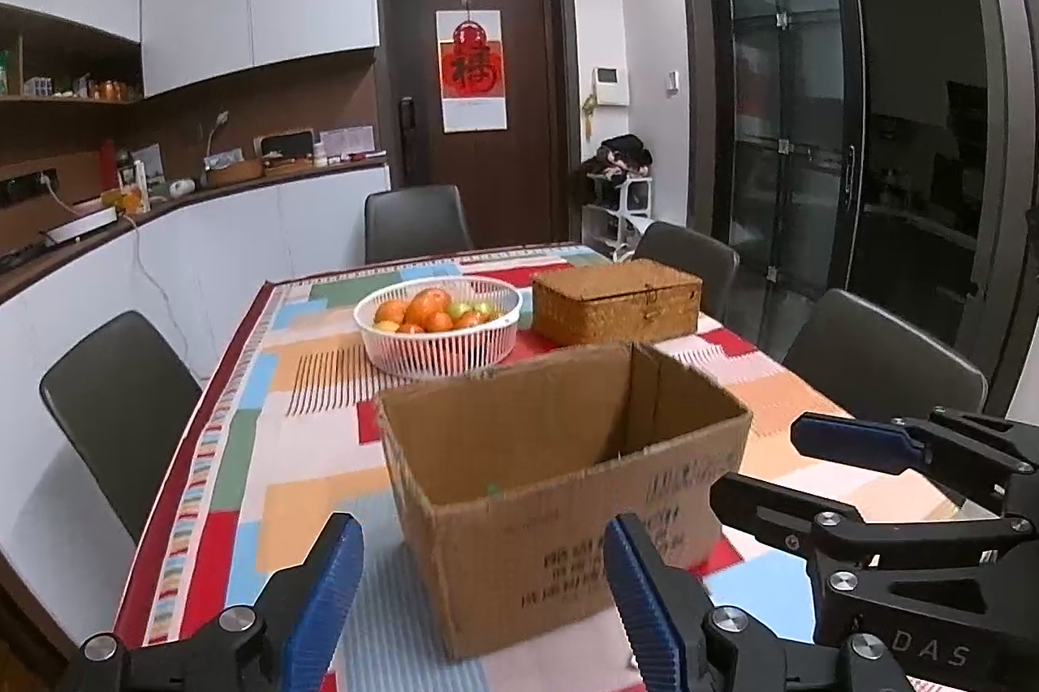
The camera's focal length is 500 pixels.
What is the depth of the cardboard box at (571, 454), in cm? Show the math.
Physical size ≈ 20.6 cm
Edges: (549, 354), (606, 607)
Apparent size = √((606 − 549)² + (607 − 354)²) = 259 px
Distance from the camera = focal length × physical size / apparent size = 500 × 20.6 / 259 = 39.8 cm
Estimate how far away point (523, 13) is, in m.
2.042
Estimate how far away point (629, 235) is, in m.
2.234
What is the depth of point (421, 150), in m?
2.308
